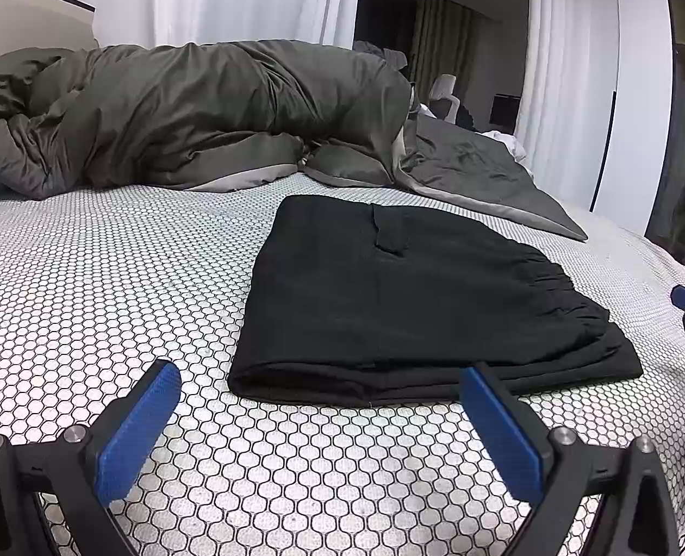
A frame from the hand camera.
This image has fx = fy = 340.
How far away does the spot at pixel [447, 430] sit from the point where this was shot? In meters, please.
0.176 m.
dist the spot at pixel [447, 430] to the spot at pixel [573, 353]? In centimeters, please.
14.5 cm.
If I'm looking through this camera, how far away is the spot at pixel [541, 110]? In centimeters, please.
163.6 cm.
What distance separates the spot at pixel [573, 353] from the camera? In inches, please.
9.0 in.
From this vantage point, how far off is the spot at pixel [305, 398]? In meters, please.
0.180 m.
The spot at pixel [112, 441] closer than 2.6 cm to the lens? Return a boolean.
False
